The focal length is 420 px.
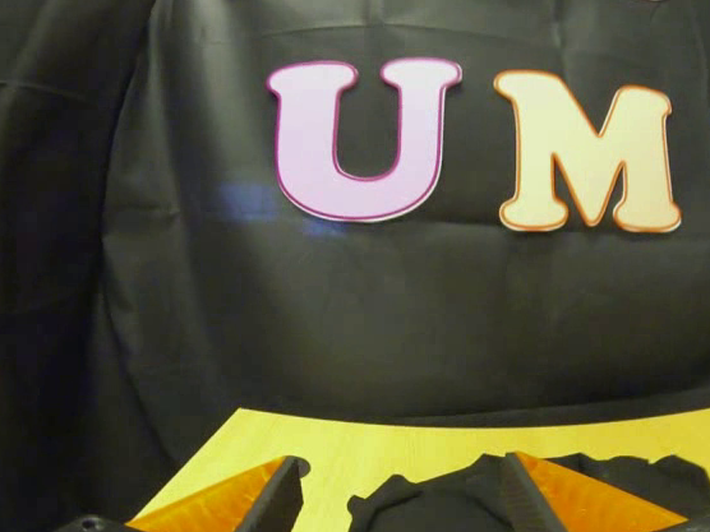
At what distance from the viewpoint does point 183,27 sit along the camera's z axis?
0.641 m

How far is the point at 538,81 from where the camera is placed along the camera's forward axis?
0.525 metres

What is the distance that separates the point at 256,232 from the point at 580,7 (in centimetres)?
73.0

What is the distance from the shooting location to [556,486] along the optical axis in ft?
0.316

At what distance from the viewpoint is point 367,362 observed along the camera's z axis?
0.645 meters

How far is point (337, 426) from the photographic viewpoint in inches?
21.50

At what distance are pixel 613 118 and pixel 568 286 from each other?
32.0 cm

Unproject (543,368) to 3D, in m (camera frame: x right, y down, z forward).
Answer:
(0.304, 0.192, 0.590)

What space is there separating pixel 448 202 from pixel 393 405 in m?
0.390

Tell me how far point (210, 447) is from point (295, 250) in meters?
0.363

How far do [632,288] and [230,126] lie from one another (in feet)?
2.417

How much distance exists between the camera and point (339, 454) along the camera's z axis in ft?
1.548

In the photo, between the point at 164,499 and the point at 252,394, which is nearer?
the point at 164,499

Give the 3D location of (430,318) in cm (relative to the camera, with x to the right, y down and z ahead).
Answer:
(11.7, 9.3, 61.4)

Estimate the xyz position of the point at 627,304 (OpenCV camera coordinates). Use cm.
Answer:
(43.4, 7.1, 54.0)

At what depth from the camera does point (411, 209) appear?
0.598 meters

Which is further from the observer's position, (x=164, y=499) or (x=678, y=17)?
(x=678, y=17)

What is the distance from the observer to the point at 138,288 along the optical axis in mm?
681

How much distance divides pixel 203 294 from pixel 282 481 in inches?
24.83

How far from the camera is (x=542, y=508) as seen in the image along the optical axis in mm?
85
